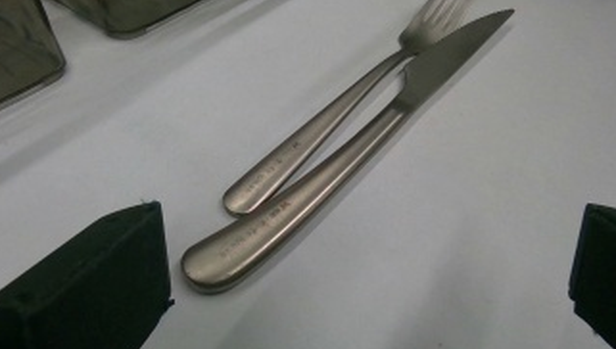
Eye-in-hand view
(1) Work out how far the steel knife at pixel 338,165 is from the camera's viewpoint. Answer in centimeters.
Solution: about 16.0 centimeters
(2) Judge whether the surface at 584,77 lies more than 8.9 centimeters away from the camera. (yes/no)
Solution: yes
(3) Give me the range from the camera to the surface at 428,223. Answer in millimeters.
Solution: about 150 millimeters
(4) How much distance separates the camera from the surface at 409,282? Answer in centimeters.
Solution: about 13.4 centimeters
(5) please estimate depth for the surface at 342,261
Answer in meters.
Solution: about 0.137 meters
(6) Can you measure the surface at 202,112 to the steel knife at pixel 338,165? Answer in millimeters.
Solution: about 62 millimeters
